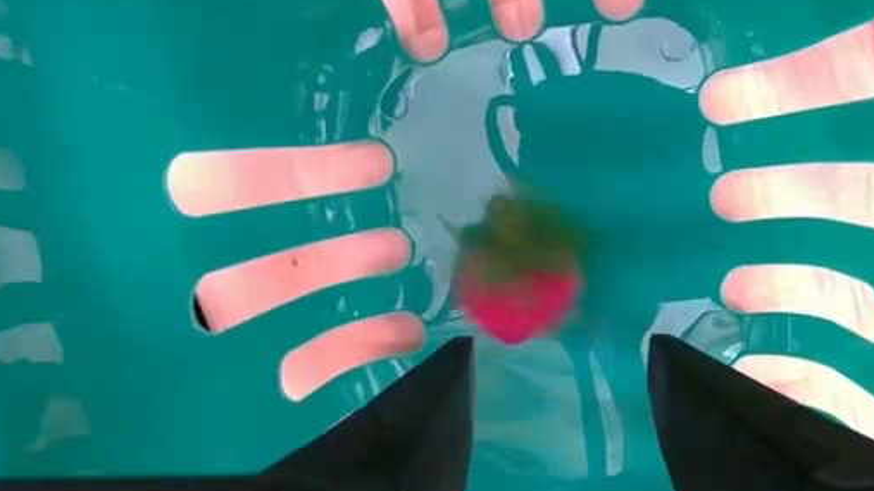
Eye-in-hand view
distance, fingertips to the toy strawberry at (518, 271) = 6.0 centimeters
